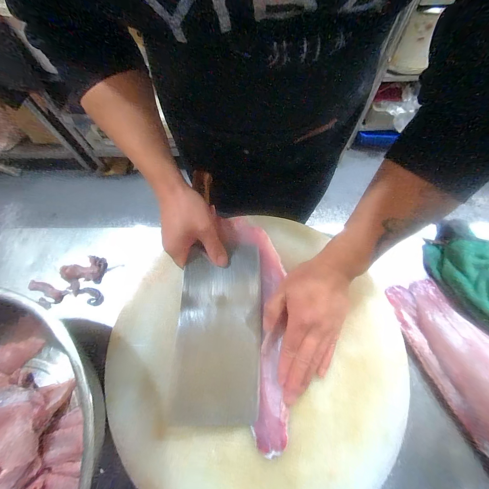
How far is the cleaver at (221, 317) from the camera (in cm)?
34.5
